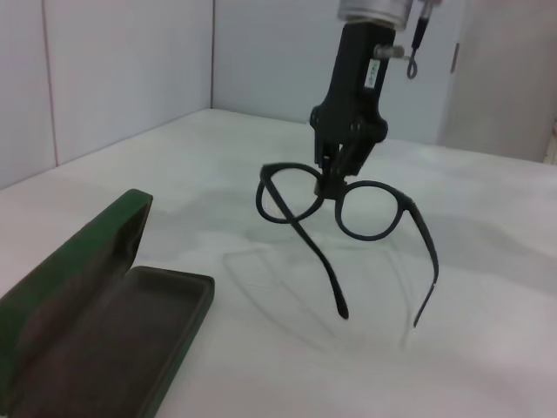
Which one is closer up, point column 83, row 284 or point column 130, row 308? point column 83, row 284
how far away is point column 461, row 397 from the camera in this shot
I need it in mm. 320
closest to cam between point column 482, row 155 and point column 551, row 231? point column 551, row 231
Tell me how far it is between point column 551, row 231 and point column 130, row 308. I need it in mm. 437
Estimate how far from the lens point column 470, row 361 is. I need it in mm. 352
